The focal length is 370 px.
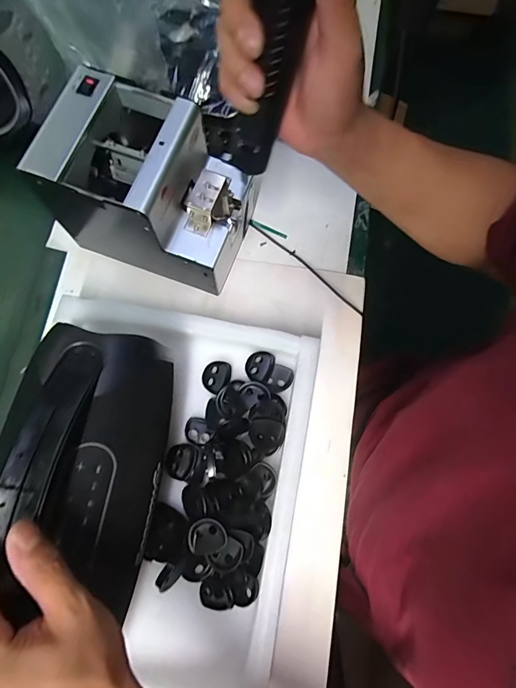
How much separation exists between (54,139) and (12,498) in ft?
0.971

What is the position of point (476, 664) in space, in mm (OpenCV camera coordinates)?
(118, 173, 201)

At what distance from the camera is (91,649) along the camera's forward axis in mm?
215

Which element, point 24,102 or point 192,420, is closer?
point 192,420

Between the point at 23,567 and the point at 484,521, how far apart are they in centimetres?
26.7

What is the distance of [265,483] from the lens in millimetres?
372

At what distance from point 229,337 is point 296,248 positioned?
157mm

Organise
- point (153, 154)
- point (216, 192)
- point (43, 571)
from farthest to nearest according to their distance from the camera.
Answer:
point (216, 192) → point (153, 154) → point (43, 571)

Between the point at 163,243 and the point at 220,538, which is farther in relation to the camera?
the point at 163,243

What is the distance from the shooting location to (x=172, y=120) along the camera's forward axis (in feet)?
1.101

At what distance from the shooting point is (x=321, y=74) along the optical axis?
236 millimetres

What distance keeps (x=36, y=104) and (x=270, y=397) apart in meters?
0.544

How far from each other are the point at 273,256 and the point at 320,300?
0.080 metres

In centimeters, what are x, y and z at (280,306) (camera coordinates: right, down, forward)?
(2.7, -4.6, 45.2)

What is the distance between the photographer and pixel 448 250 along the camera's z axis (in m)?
0.375

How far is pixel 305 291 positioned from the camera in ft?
1.475

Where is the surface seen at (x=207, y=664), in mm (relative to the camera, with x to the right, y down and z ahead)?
(-45, 290, 337)

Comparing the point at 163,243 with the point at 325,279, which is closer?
the point at 163,243

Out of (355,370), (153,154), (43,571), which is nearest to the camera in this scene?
(43,571)

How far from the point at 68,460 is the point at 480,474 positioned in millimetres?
275

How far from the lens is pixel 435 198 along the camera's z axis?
12.60 inches

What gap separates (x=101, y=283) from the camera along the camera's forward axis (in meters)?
0.450

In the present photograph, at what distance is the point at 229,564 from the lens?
1.121ft
